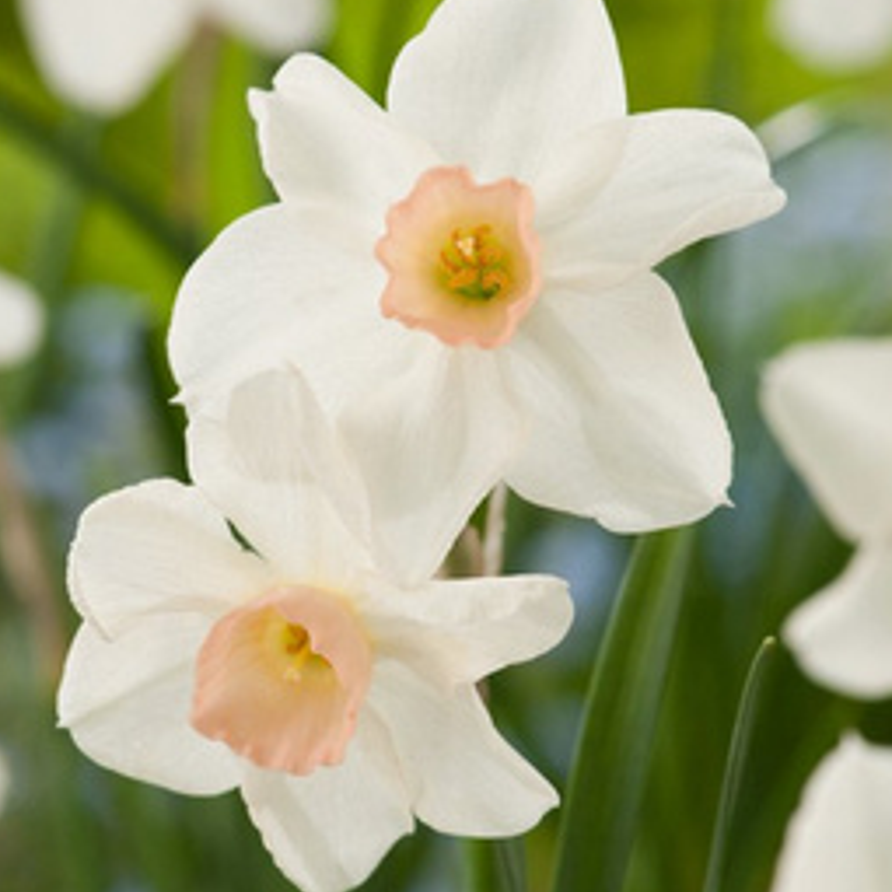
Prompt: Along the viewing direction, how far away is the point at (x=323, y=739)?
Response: 17.2 in

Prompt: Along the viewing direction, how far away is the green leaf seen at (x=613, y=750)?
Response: 19.5 in

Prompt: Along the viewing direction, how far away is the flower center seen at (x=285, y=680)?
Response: 17.2 in

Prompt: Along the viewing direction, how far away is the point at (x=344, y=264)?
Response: 18.0 in

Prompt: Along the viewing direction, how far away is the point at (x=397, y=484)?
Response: 16.9 in

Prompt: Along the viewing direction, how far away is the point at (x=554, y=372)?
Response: 17.7 in

